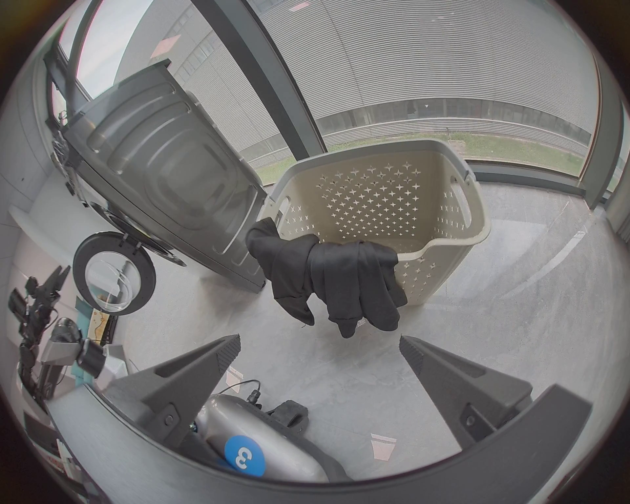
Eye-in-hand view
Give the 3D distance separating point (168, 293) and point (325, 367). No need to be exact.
1.34 m
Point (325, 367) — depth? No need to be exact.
0.46 m
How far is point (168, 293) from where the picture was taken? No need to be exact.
1.07 m
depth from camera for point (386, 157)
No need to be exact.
0.33 m
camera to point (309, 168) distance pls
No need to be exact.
0.40 m
